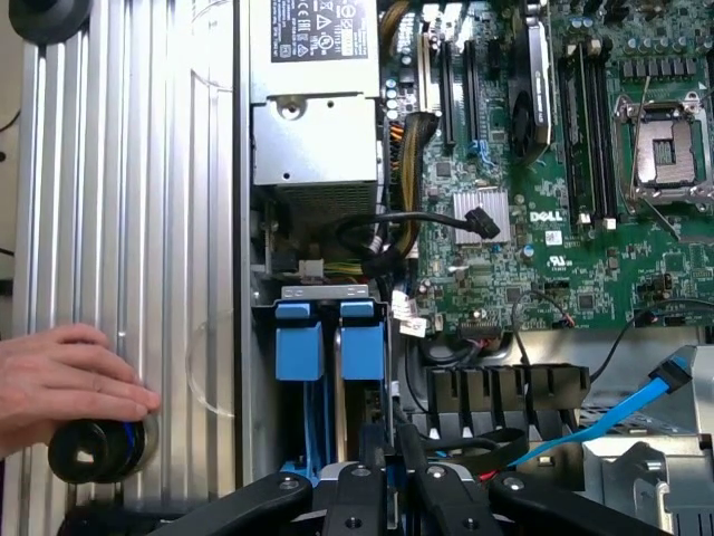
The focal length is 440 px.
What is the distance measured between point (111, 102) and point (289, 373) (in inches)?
13.70

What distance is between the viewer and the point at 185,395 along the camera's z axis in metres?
0.385

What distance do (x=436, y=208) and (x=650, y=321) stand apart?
18.9cm

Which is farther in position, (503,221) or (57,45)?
(57,45)

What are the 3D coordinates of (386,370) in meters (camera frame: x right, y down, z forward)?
(0.016, 0.051, 0.229)

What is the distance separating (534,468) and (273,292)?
0.191m

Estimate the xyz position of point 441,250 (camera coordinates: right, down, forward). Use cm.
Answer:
(7.0, -1.9, 36.4)

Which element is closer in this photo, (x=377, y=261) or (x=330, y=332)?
(x=330, y=332)

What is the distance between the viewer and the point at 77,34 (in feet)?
1.370

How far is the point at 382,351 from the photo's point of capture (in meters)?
0.223

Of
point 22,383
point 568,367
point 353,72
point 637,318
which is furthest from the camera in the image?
point 637,318

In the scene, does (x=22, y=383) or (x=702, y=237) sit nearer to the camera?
(x=22, y=383)

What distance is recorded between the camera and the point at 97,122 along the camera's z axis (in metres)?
0.411

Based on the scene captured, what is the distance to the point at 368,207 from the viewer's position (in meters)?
0.270

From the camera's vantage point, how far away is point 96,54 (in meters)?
0.416

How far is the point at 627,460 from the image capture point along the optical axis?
0.784ft

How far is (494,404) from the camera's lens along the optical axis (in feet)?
0.922

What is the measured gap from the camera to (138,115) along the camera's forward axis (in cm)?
41.1

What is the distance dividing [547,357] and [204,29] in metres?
0.434

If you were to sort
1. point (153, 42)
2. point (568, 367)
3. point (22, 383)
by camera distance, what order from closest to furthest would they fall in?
point (568, 367), point (22, 383), point (153, 42)

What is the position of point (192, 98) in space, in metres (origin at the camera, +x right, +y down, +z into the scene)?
(-0.154, -0.164, 0.410)

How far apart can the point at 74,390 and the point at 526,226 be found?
37.7 cm

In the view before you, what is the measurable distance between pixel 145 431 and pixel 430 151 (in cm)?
33.6
